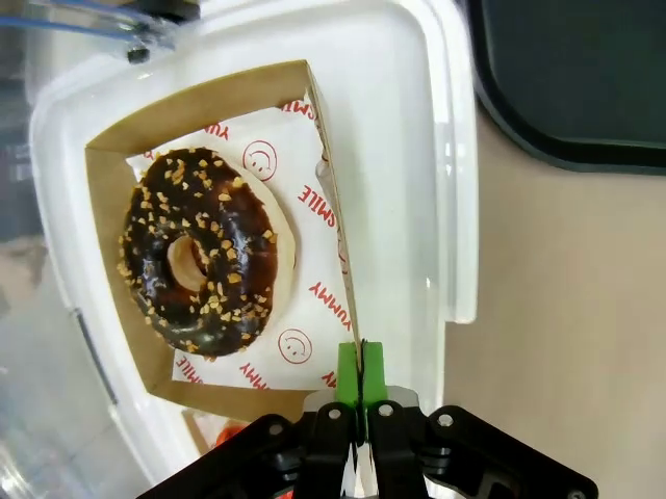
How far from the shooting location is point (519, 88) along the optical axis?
0.529ft

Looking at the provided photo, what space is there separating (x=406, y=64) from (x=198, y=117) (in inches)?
4.07

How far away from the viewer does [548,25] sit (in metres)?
0.145

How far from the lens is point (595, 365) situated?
0.198 m

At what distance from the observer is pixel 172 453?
1.066 ft

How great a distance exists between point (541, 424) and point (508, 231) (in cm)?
14.7

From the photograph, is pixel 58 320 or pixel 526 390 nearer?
pixel 526 390

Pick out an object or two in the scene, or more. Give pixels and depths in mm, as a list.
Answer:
- square brown cardboard holder (116, 155): 178 mm

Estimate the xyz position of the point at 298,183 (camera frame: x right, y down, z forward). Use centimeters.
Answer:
(-1.5, -3.2, 16.3)

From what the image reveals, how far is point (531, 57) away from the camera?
0.154 metres

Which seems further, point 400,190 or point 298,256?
point 400,190

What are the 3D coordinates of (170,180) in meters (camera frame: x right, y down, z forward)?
(-0.074, -0.034, 0.158)

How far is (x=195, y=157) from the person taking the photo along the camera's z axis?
15.8cm

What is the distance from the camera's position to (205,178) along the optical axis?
155 millimetres

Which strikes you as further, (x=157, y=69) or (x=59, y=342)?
(x=59, y=342)

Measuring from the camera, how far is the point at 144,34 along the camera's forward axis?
0.142 meters

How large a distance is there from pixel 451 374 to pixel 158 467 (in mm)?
321

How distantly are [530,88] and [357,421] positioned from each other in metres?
0.172
